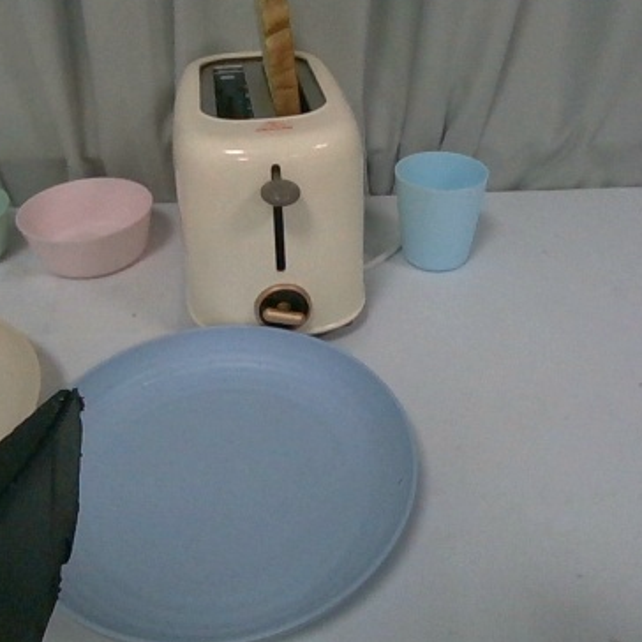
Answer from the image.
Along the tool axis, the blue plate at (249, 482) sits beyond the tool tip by 20.3 centimetres.
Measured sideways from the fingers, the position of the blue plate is 2.8 centimetres left.
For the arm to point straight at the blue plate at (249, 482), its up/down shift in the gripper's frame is 25.5 centimetres down.
